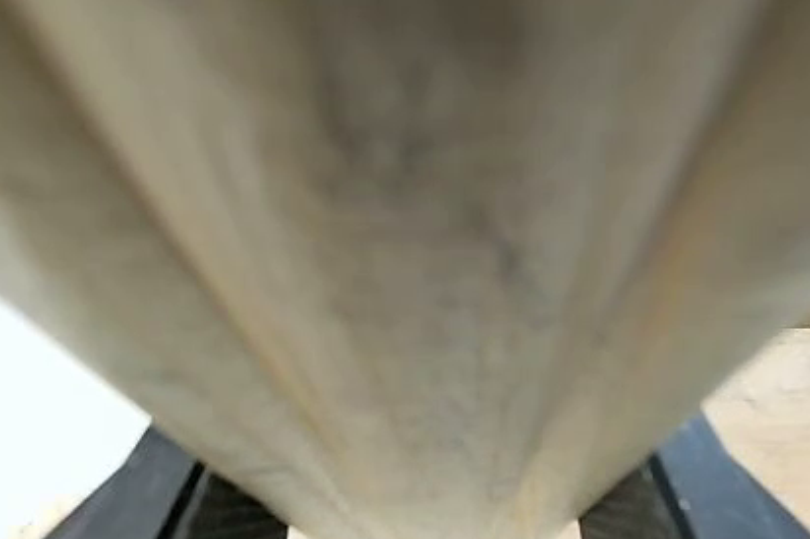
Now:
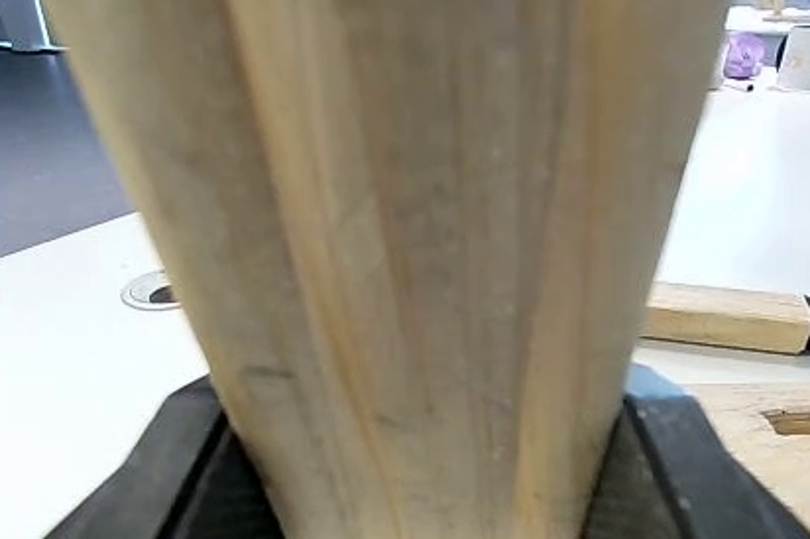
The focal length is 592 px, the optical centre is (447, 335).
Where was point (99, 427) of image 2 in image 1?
hidden
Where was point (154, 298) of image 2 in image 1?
hidden
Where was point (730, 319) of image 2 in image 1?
hidden
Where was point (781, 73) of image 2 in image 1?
out of view
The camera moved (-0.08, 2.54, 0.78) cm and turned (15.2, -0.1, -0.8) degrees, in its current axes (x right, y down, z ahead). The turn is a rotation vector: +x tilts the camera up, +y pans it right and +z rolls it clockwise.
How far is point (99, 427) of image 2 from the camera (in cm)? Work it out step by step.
Same point in image 1: hidden, so can't triangulate
Depth ≈ 23.1 cm
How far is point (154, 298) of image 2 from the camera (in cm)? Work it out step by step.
Same point in image 1: hidden, so can't triangulate
Depth ≈ 31.8 cm
